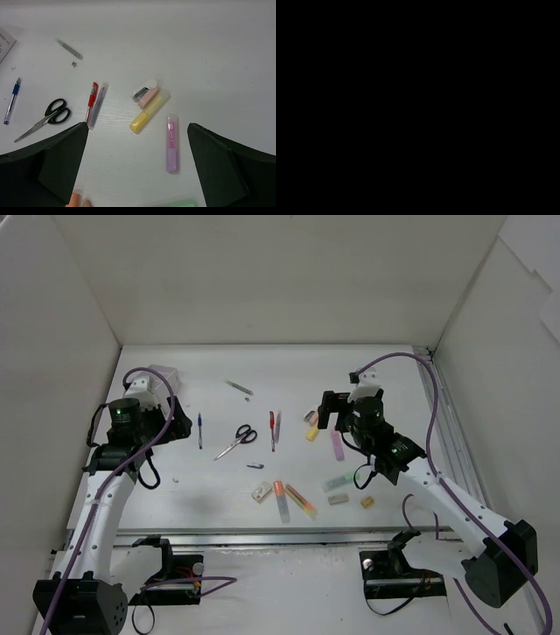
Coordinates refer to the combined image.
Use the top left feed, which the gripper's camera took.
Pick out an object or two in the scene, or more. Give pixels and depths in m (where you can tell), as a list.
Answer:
- clear-barrelled pen (98, 101)
- small pink-and-white stapler (146, 92): 0.382 m

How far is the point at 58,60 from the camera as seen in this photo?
485 mm

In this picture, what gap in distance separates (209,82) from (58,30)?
18.63 inches

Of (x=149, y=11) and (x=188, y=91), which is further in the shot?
(x=149, y=11)

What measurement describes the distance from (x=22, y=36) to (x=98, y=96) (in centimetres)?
37.1

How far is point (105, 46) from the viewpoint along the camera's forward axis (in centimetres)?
47.5

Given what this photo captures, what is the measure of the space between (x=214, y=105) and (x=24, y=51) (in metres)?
0.563

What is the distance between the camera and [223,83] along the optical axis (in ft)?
1.247

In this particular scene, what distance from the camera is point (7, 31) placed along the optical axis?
0.568m

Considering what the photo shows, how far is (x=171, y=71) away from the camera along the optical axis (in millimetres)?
414

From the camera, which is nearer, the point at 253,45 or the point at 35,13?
the point at 253,45

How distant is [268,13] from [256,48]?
11.3cm

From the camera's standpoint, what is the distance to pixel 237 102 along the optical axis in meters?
0.360

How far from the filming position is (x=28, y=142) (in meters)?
0.408

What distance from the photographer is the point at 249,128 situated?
33.8cm

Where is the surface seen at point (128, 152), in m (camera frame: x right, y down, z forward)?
(-0.017, 0.106, 0.360)

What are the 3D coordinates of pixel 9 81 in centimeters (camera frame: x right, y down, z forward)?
(-37.0, -6.2, 48.8)

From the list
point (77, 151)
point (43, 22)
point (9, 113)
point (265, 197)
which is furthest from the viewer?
point (43, 22)
